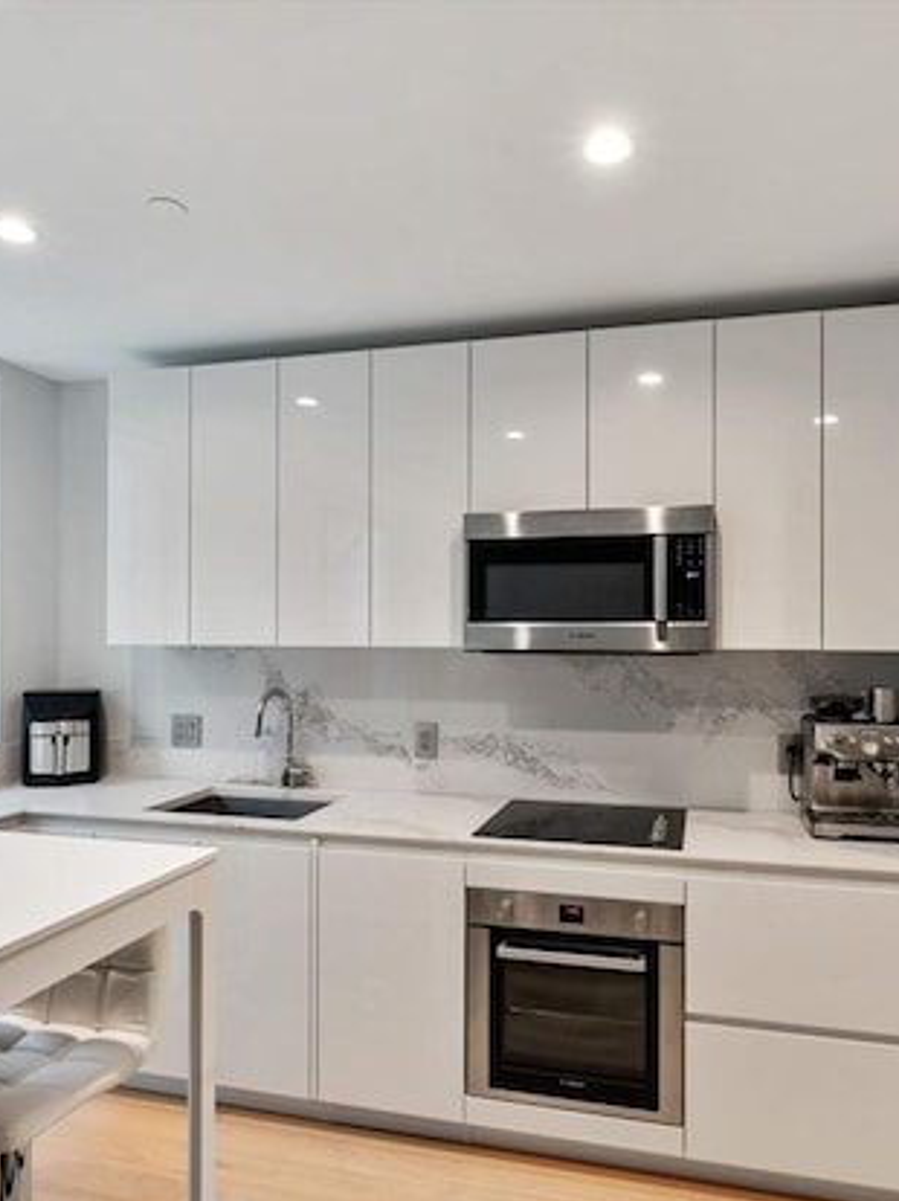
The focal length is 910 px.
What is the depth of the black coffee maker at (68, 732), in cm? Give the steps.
Endpoints: (62, 689), (62, 786)
Physical span ≈ 34.3 cm
Span in pixels = 786 - 689 = 97 px
Distance = focal length × physical span / span in pixels = 910 × 34.3 / 97 = 321.8 cm
